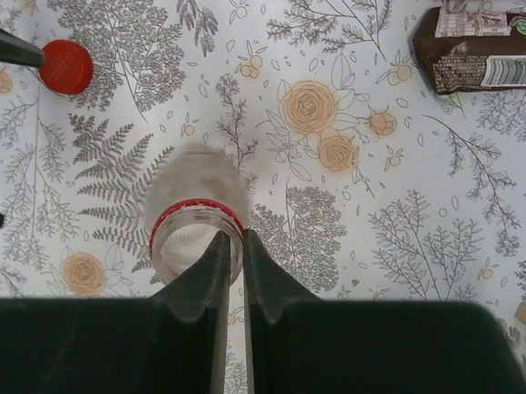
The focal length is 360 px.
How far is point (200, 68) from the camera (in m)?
0.270
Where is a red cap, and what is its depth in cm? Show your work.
Position in the image: (65, 72)
Edge pixels: (61, 93), (72, 41)
Span in the image = sqrt((72 - 61)**2 + (93 - 41)**2) = 53 px
Real span ~ 3.9 cm
Depth = focal length * real span / span in the image = 360 * 3.9 / 53 = 26.5 cm
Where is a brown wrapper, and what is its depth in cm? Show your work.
Position in the image: (456, 63)
Edge pixels: (471, 13), (471, 91)
Span in the image = 91 - 13 = 78 px
Real span ~ 5.0 cm
Depth = focal length * real span / span in the image = 360 * 5.0 / 78 = 23.1 cm
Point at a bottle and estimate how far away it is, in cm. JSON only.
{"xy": [184, 204], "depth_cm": 14.7}
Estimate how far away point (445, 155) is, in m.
0.263
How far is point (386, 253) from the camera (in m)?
0.282
